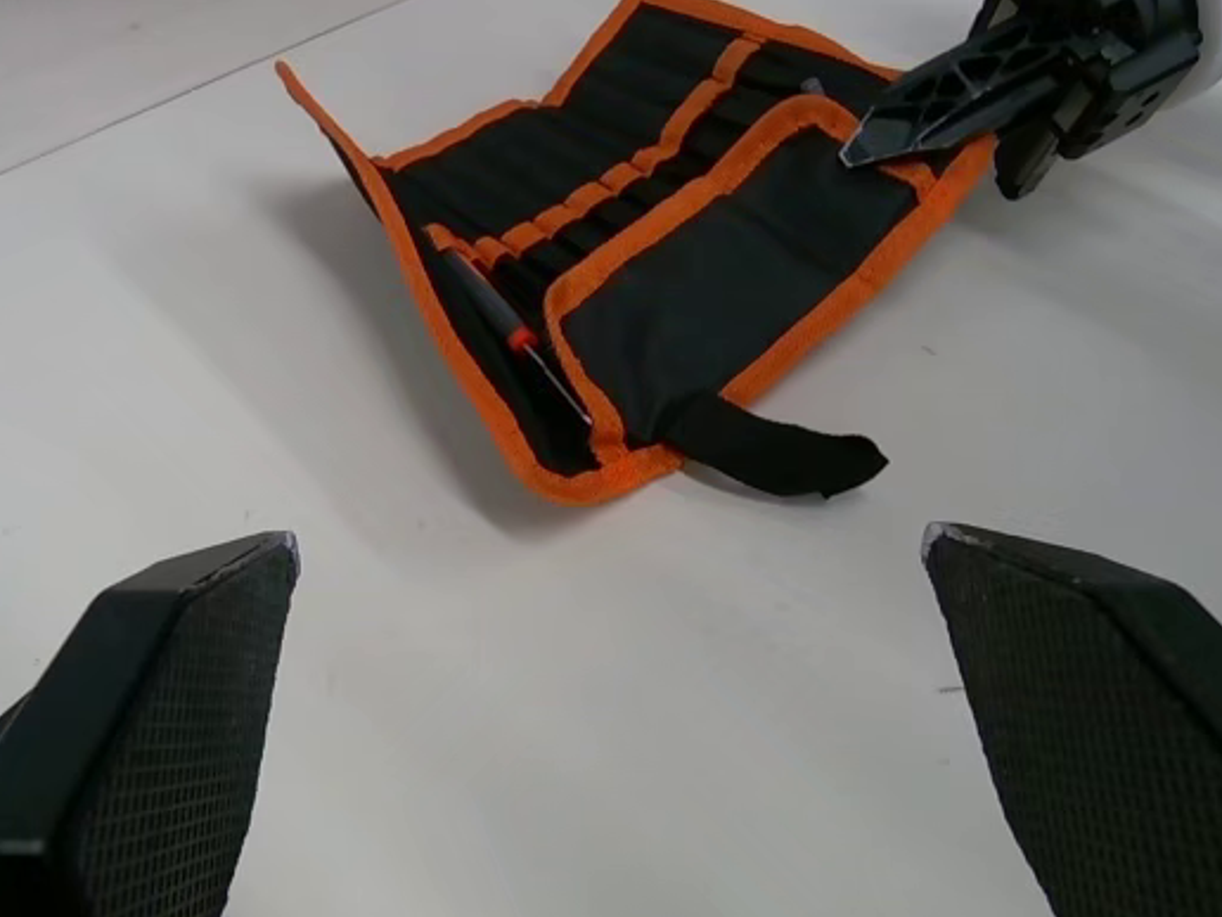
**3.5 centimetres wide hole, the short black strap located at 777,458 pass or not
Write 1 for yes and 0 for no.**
1

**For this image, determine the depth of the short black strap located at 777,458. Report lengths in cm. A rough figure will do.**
Estimated at 25 centimetres.

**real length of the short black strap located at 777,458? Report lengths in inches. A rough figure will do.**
Around 2 inches long.

